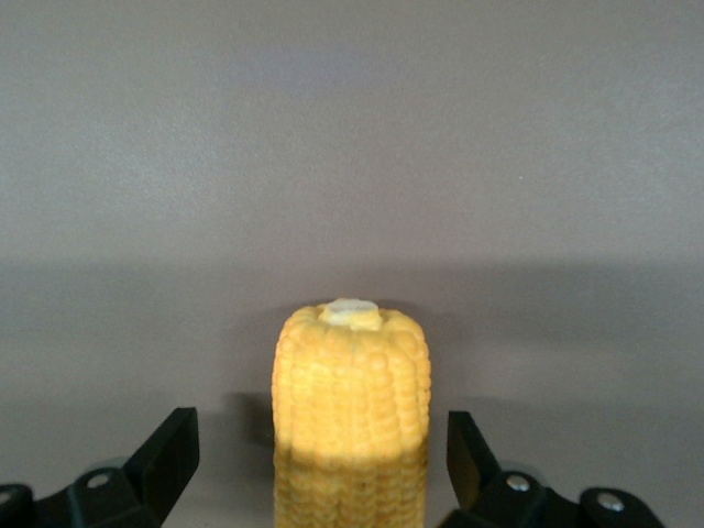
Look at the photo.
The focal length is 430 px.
| the surface at 397,322 depth from viewpoint (inches) | 5.3 |
| the surface at 664,336/the surface at 79,508 closer to camera | surface at 79,508 |
| the surface at 464,210 camera distance (inches) | 6.1 |
| depth of the surface at 609,364 (inches) | 6.2 |
| camera depth of the surface at 385,22 (inches) | 5.9 |
| distance camera to the surface at 562,472 (inches) | 6.5 |
| straight-line distance the surface at 79,508 to the surface at 464,210 (inches) | 5.5 |
